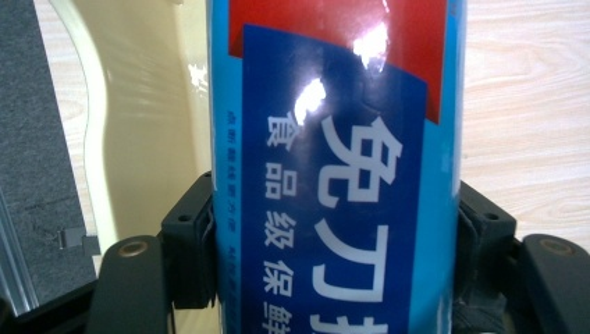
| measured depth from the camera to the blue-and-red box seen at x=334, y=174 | 6 cm |
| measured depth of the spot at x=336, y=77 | 6 cm |
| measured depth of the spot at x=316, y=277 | 6 cm |
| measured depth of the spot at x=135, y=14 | 21 cm |
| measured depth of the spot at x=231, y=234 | 7 cm |
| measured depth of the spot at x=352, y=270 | 6 cm |
